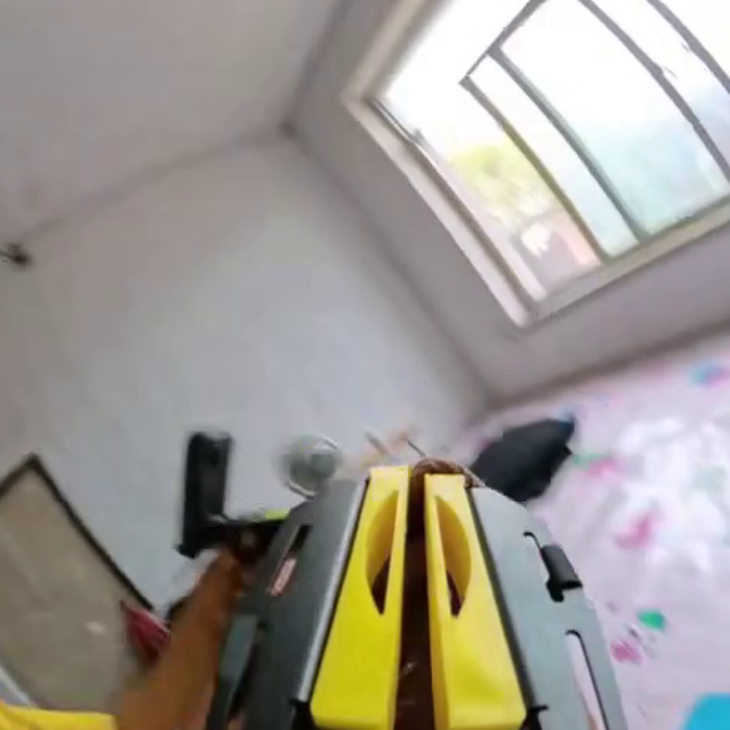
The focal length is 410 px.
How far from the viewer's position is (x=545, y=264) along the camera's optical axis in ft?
9.330

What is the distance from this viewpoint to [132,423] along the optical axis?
2.408 meters

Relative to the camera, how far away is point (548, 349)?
2.815 meters

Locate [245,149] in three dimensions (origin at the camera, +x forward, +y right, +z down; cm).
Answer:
(332.0, -101.9, -186.1)

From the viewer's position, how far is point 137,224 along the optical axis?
2834 millimetres

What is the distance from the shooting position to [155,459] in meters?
2.388

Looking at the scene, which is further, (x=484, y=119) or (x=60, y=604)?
(x=484, y=119)

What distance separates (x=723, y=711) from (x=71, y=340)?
11.092ft

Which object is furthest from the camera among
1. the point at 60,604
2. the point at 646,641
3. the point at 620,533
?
the point at 60,604

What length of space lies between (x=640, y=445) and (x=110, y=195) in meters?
3.737

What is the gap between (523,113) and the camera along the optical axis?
241.1 centimetres

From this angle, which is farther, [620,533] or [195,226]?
[195,226]

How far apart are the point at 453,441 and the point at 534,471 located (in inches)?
64.79

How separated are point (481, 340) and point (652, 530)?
245.3 centimetres

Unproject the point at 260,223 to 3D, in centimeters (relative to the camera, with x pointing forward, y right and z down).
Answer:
(316.2, -81.0, -111.5)

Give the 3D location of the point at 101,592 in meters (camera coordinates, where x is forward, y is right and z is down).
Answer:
(2.006, -1.678, 1.274)

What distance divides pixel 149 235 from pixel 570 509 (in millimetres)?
3155

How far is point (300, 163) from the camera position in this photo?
3.441 metres

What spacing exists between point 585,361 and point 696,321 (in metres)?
0.835

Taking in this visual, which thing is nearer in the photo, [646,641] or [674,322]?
[646,641]

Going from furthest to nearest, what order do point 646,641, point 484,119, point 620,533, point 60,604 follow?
point 484,119, point 60,604, point 620,533, point 646,641

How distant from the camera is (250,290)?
2973mm

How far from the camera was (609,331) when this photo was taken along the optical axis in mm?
2391
